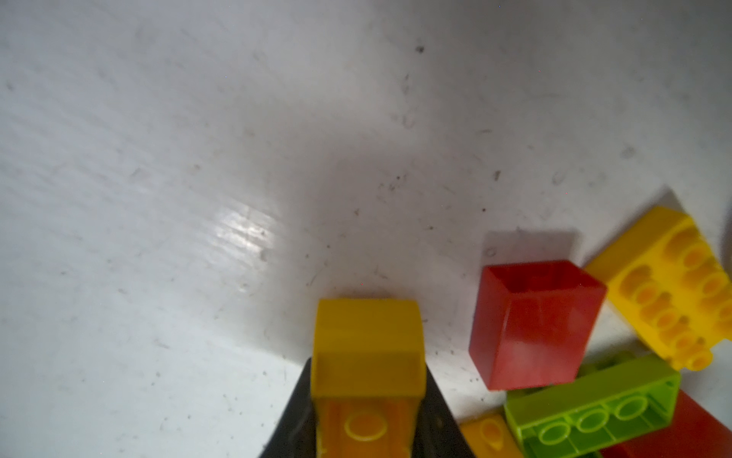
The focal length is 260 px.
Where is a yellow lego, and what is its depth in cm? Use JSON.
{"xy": [370, 368], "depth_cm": 7.2}
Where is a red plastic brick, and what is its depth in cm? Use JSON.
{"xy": [540, 301], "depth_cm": 7.7}
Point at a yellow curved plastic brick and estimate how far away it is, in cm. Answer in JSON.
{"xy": [486, 433], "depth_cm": 11.0}
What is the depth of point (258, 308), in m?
0.087
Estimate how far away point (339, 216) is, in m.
0.077
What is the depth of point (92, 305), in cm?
8.1
